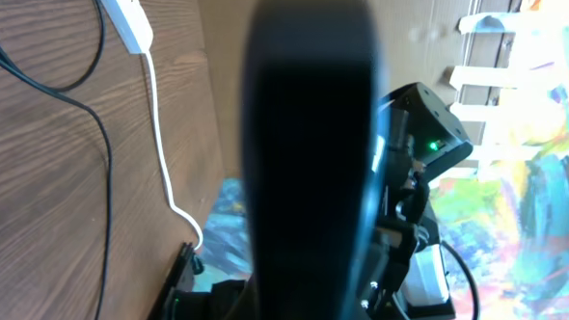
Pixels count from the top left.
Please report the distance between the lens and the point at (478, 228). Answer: 115.5cm
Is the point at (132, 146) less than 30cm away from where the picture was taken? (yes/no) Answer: no
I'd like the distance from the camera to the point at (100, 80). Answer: 42.0cm
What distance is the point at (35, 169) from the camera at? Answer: 31.4cm
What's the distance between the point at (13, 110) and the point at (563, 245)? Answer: 162.0cm
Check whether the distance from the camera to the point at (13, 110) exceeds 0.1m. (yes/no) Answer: yes
